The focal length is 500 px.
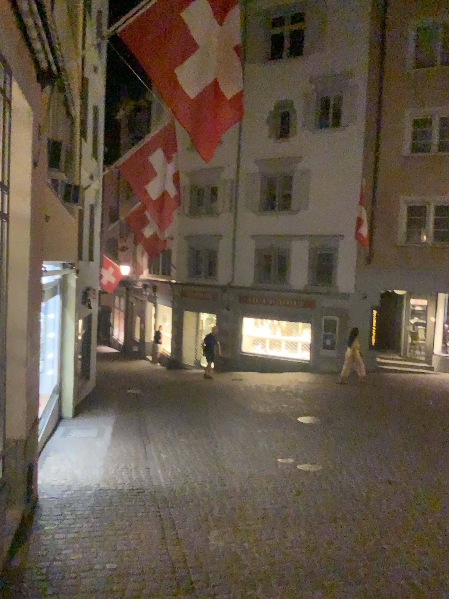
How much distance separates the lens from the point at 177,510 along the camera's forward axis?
459cm

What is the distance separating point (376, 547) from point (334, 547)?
324 mm

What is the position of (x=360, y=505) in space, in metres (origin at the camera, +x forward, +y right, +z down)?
(4.72, 1.29, 2.00)

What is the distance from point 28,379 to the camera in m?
4.37

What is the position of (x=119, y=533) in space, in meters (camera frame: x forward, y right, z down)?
(4.09, -0.85, 1.96)

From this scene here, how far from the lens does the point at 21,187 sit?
13.1 ft

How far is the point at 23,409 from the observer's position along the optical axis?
4.16 meters

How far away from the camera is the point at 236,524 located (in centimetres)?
428

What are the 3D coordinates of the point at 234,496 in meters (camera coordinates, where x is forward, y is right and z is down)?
(4.94, 0.10, 2.00)

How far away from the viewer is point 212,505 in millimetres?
4703

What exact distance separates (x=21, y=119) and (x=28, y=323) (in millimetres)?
1730

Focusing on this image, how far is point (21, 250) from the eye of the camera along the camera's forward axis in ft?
13.6

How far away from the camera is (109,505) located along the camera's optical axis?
15.3ft

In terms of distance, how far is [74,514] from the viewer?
4441mm
